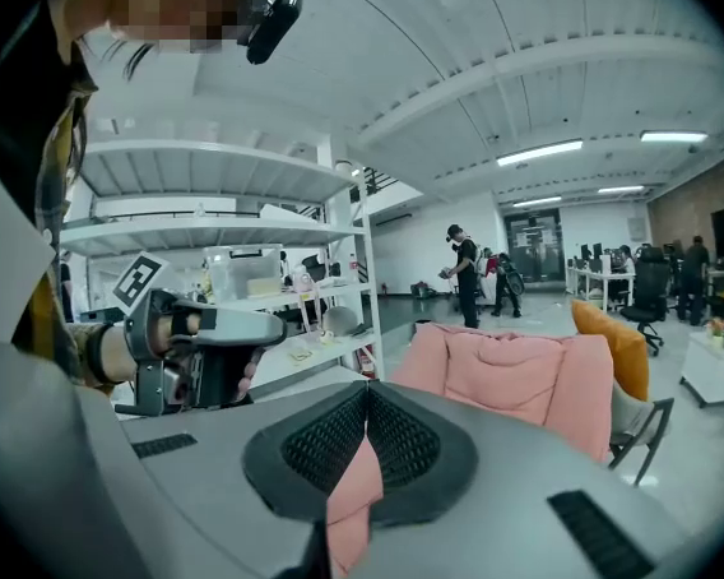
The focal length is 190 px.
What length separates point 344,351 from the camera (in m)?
1.339

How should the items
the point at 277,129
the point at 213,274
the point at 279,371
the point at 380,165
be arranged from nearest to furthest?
the point at 213,274, the point at 279,371, the point at 277,129, the point at 380,165

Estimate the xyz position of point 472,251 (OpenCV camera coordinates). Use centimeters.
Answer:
(149.0, -50.4, 235.3)

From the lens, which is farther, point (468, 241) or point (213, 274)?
point (468, 241)

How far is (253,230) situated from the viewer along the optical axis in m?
0.982

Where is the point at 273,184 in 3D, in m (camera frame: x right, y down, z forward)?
(-0.686, -0.803, 1.296)

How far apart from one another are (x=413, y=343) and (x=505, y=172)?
14.113 feet

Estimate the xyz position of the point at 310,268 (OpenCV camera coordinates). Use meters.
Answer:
(-0.718, -0.290, 2.621)

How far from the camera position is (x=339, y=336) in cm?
148.1

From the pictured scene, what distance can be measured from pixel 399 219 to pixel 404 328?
3524mm

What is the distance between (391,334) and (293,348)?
5.385 ft

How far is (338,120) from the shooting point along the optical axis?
1.814 metres

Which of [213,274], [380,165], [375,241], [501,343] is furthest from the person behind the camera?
[375,241]

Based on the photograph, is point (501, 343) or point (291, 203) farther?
point (291, 203)

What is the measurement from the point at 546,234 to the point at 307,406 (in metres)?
6.395

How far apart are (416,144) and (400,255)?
10.665 ft

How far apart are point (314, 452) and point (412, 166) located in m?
3.766

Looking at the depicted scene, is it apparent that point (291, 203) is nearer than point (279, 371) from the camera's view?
No

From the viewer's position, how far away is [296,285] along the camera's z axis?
1.124 meters

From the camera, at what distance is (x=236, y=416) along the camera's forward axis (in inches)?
2.70

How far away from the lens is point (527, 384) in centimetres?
41.5

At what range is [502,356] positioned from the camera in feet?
1.609

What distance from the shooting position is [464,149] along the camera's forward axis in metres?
2.433
